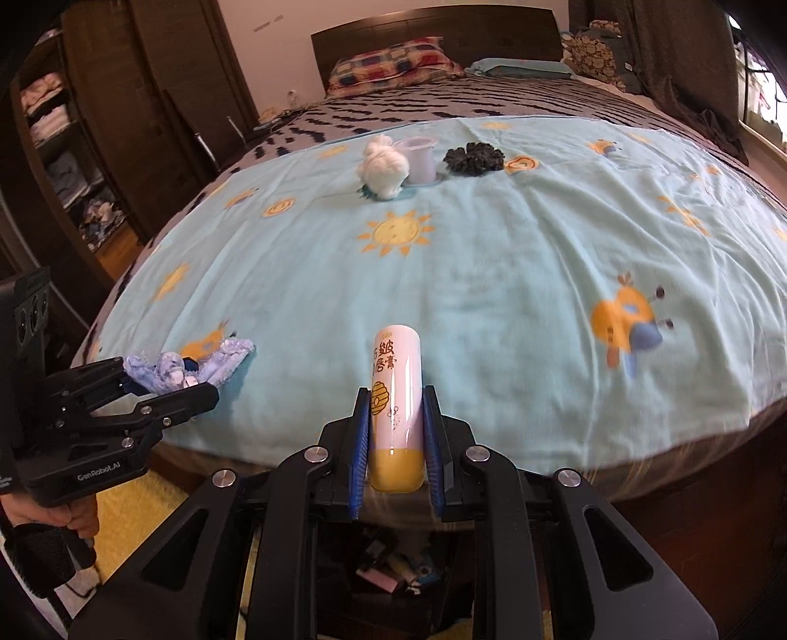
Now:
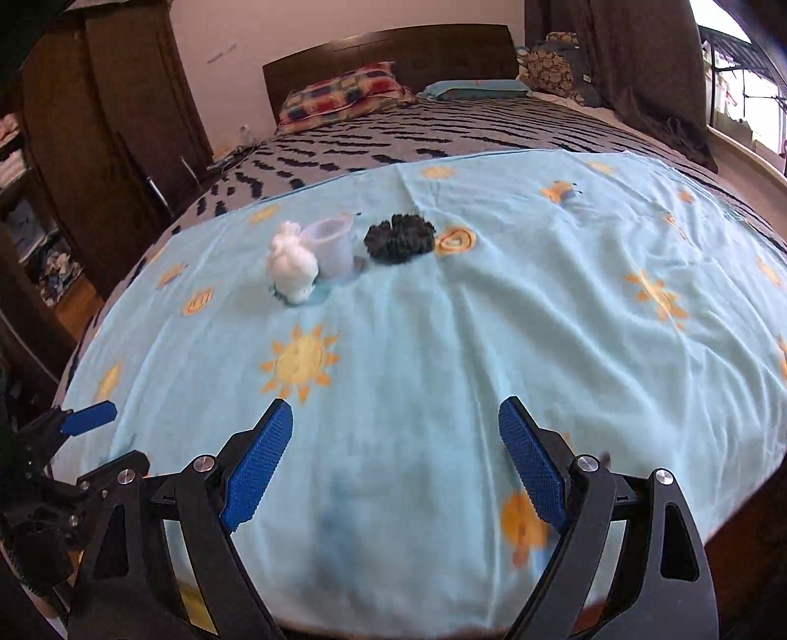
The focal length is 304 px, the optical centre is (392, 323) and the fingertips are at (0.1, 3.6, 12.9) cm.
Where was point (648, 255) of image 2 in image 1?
[676, 193]
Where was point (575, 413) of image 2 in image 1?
[631, 261]
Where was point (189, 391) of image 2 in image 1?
[274, 268]
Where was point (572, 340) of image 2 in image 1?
[623, 222]
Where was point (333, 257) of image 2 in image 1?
[420, 167]
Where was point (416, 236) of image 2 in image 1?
[489, 157]
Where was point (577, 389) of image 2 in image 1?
[631, 248]
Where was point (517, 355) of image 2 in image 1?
[583, 227]
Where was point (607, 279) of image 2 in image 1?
[644, 198]
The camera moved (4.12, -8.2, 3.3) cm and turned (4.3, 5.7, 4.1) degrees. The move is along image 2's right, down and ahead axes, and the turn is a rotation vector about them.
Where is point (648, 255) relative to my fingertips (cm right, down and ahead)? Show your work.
Same point in image 1: (676, 193)
Lens distortion: too large to triangulate
Estimated depth ≈ 19.1 cm
Right of the camera ≈ 22.6 cm
Down from the camera ≈ -6.0 cm
From the fingertips = (right, down, depth) - fingertips = (22.6, -6.0, 19.1) - (0.1, 3.6, 12.9) = (22.5, -9.6, 6.2) cm
Would closing now pinch that exact spot? no
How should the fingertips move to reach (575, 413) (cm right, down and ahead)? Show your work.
Same point in image 1: (631, 261)
Lens distortion: too large to triangulate
Estimated depth ≈ 12.6 cm
Right of the camera ≈ 9.1 cm
Down from the camera ≈ 4.5 cm
From the fingertips = (right, down, depth) - fingertips = (9.1, 4.5, 12.6) - (0.1, 3.6, 12.9) = (9.0, 0.9, -0.3) cm
Would closing now pinch that exact spot? no
